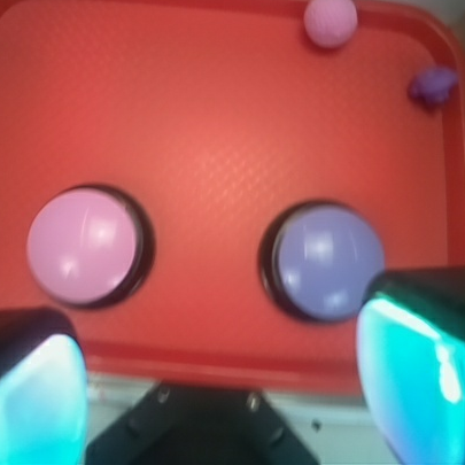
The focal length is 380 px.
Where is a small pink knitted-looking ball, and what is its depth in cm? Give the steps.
Position in the image: (330, 17)
Edge pixels: (304, 19), (356, 19)
Apparent size = 356 - 304 = 52 px
Real size ≈ 3.9 cm
Depth = focal length * real size / apparent size = 380 * 3.9 / 52 = 28.5 cm
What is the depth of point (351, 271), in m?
0.25
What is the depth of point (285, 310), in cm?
26.7
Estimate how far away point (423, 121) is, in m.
0.31
